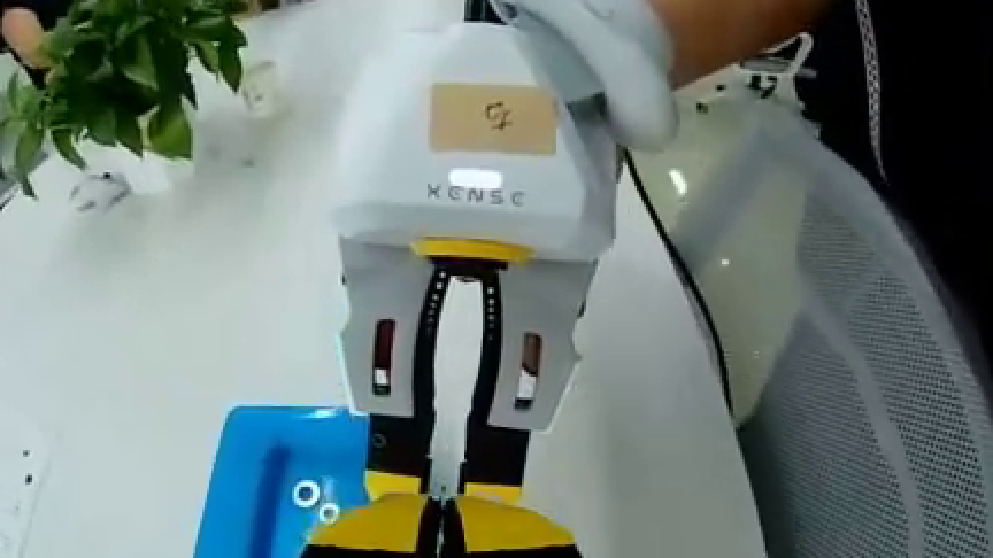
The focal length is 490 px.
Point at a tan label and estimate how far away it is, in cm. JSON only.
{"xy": [476, 115], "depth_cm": 9.5}
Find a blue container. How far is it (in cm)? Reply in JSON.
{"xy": [276, 448], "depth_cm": 31.1}
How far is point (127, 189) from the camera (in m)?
0.639
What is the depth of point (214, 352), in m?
0.394
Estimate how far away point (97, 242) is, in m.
0.557
